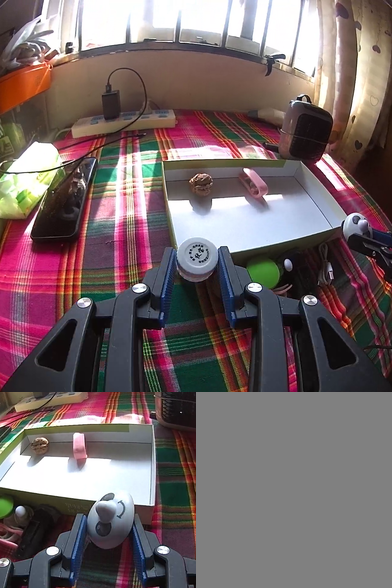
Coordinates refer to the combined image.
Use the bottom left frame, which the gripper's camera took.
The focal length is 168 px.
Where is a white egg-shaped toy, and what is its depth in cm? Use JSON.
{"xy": [110, 520], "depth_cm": 10.3}
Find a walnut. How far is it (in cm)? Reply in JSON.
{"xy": [39, 445], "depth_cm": 26.8}
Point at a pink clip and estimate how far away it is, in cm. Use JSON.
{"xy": [79, 445], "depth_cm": 24.3}
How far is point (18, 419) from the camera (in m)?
0.440
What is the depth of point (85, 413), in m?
0.372
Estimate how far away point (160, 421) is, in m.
0.288
